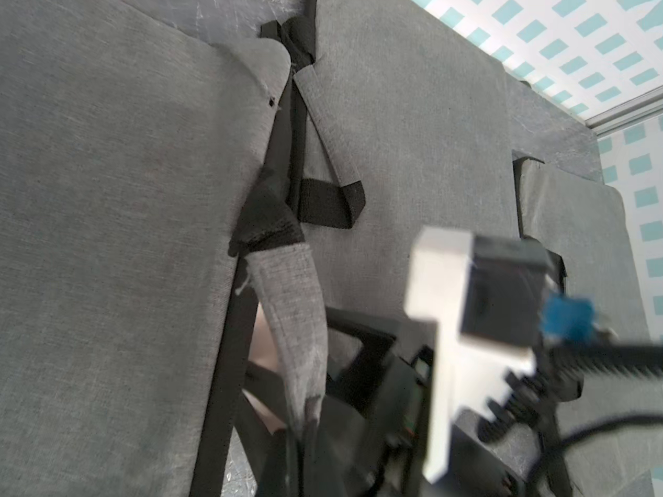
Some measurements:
Does point 285,55 appear closer to the camera than point 102,411 in this picture? Reply YES or NO.
=> NO.
Of point 145,188 and point 240,35, which is a longer way from the camera?
=> Farther: point 240,35
Need depth of point 425,69 from the camera. I need it in inches.
=> Point 425,69 sits about 16.0 inches away.
Could you tell me how far apart point 102,411 and point 601,7 really are? I need it in inches.
=> ~29.0 inches
How far is point 145,188 located from point 208,94? I need it in inches.
=> It comes to 3.2 inches.
How far does point 601,7 lie from the point of view of this shot? I need it in inches.
=> The depth is 21.3 inches.
What's the camera depth reading for point 208,94? I need it in inches.
=> It's roughly 9.6 inches from the lens.
Please give distance of point 240,35 from point 425,69. I need it in inches.
=> 8.2 inches or so.
